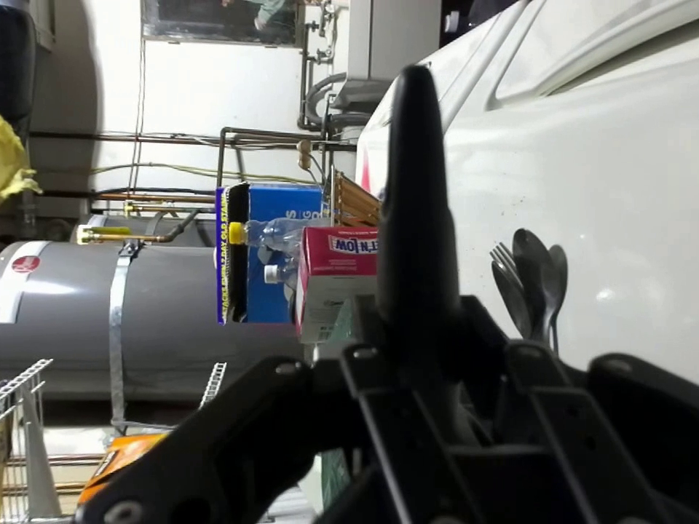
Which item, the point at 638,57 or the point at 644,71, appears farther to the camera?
the point at 638,57

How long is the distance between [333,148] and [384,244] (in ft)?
7.71

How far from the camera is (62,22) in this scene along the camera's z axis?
2.31 meters

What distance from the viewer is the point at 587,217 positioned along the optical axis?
0.32 metres

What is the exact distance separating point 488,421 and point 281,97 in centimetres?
244.5

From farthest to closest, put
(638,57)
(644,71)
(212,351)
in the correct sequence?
(212,351)
(638,57)
(644,71)

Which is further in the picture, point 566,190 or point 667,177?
point 566,190

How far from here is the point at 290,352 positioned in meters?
1.50

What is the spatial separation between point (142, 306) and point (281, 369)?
1415 millimetres

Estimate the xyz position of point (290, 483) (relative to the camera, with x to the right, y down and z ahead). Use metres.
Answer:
(-0.013, 0.049, 0.117)

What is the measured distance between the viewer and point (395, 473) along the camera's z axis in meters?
0.08

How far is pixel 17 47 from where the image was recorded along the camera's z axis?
6.007 ft

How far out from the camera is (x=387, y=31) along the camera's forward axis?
6.535ft

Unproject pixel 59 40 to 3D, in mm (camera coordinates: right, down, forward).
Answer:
(-1284, -981, 2308)

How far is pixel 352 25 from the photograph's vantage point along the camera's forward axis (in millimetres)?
1941

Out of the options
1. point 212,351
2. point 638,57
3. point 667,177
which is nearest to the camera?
point 667,177

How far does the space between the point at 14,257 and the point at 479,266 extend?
141.4 cm

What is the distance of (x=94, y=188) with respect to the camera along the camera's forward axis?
233.7 cm

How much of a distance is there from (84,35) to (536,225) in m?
2.53

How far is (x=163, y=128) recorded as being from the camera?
237.4cm

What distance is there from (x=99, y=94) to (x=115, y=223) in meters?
0.69

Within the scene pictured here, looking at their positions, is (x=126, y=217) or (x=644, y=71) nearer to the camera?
(x=644, y=71)

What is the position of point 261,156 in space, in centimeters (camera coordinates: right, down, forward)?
(-40.5, -47.9, 241.6)
